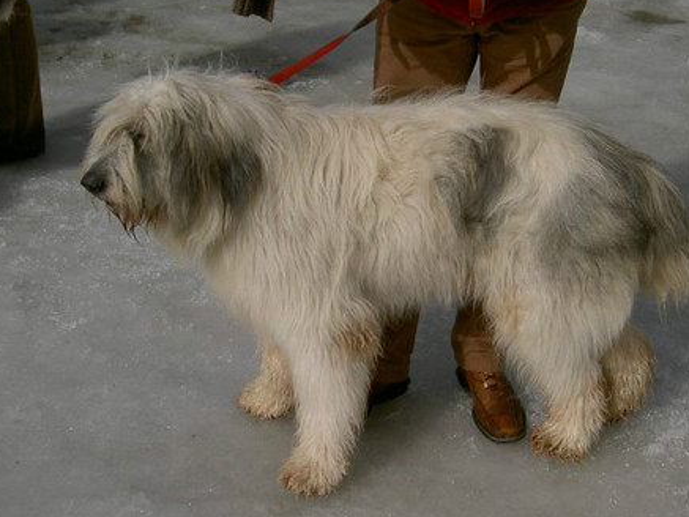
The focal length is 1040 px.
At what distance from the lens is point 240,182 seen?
8.06 ft

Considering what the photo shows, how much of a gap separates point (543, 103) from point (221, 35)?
12.1 ft

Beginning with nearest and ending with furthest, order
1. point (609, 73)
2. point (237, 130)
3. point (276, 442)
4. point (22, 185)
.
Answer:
point (237, 130), point (276, 442), point (22, 185), point (609, 73)

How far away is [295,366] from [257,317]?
0.16 meters

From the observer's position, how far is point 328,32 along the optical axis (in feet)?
20.4

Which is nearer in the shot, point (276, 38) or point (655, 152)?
point (655, 152)

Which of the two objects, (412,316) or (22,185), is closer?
(412,316)

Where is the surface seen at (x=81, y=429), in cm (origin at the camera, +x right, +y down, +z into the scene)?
(-75, 48, 298)

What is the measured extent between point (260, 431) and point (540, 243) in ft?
3.30

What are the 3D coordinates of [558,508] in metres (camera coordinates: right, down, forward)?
(0.56, 0.65, 2.72)

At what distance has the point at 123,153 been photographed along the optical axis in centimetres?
233

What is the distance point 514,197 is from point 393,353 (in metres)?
0.75

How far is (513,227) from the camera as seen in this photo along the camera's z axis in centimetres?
255

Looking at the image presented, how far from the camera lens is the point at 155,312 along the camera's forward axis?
3.55 meters

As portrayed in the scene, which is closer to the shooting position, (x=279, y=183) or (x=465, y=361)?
(x=279, y=183)

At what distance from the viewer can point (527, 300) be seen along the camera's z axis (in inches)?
103

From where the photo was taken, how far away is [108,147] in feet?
7.72

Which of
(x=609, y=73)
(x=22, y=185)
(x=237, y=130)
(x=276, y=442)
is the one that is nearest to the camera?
(x=237, y=130)

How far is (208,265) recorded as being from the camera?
261 cm

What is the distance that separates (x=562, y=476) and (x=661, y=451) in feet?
1.03

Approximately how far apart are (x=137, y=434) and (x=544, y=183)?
4.42 feet

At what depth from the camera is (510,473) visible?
2851 mm

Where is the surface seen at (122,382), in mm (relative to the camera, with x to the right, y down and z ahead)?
(-676, 376, 3192)
